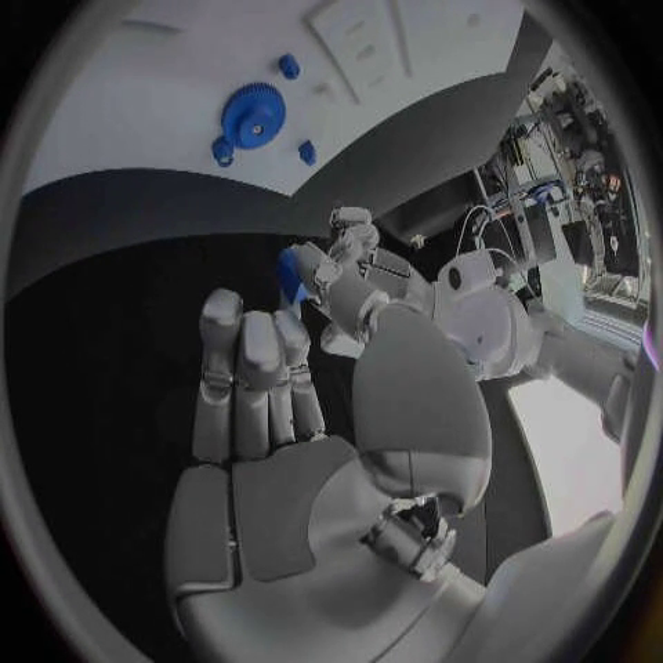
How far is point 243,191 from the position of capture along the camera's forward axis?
0.234 metres

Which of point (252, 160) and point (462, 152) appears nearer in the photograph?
point (252, 160)

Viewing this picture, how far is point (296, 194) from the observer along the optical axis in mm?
312

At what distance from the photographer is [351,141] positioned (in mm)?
218

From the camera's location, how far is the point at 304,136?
181mm

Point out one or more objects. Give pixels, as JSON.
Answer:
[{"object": "blue gear", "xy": [253, 109]}]

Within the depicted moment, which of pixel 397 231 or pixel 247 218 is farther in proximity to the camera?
pixel 397 231

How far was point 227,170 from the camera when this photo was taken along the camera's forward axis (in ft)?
0.573

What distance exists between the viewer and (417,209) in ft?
3.863

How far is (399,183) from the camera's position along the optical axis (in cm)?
42.0

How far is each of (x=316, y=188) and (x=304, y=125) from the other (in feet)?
0.537

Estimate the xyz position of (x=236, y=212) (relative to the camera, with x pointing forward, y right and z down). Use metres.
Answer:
(0.274, -0.153, -0.163)

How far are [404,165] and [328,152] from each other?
8.66 inches

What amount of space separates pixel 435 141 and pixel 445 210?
1.083 m

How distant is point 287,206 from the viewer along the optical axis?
1.122ft

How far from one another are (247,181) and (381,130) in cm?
20.9

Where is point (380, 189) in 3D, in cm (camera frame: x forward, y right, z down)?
(43.2, 14.4, -30.1)

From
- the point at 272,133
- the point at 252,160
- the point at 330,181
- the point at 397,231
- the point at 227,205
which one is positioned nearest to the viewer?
the point at 272,133
